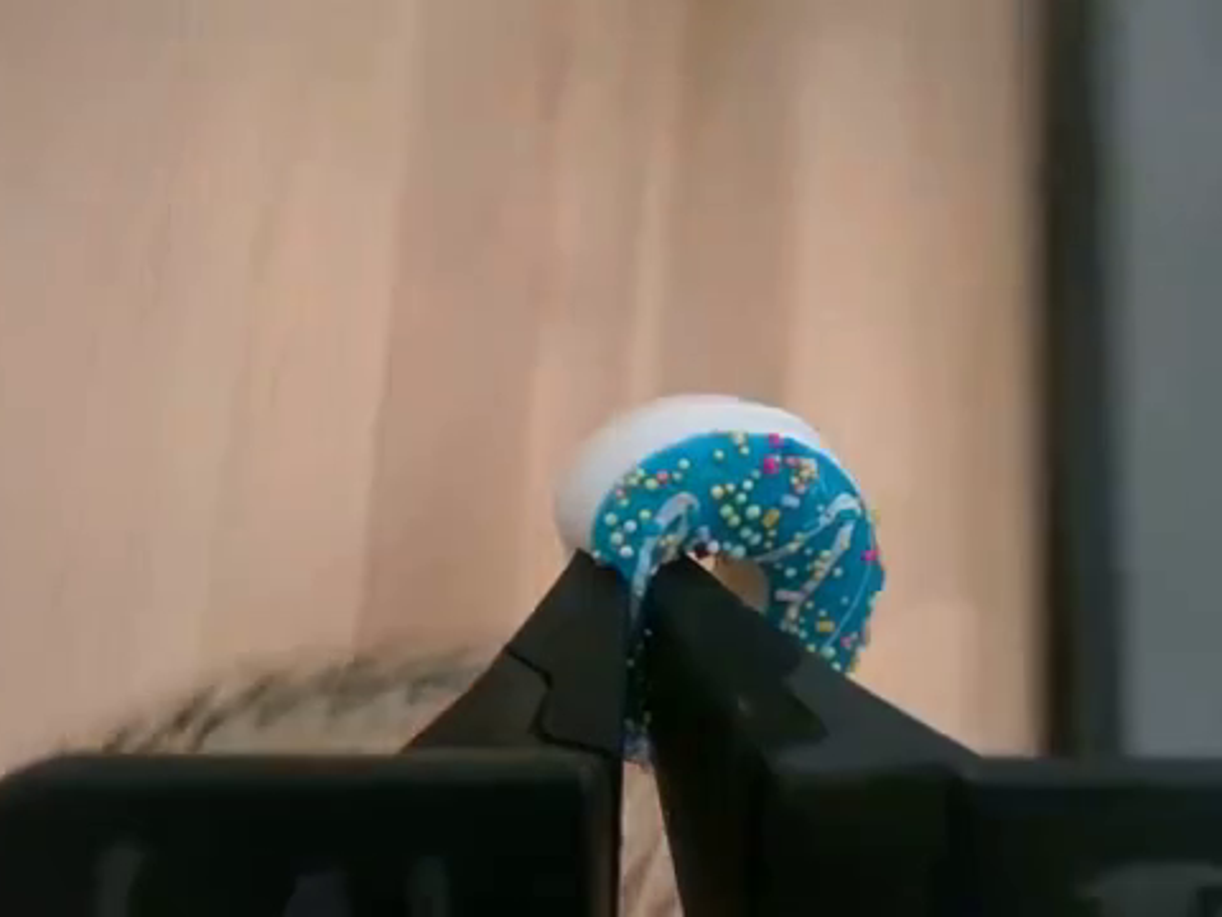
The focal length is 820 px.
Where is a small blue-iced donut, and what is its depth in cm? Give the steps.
Pixel: (724, 531)
Edges: (577, 459), (883, 565)
Apparent size = √((883 − 577)² + (565 − 459)²) = 324 px
Actual size ≈ 4.2 cm
Distance from the camera = focal length × actual size ÷ apparent size = 820 × 4.2 ÷ 324 = 10.6 cm
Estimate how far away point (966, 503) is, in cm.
30.6
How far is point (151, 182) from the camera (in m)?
0.266
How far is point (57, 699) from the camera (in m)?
0.243
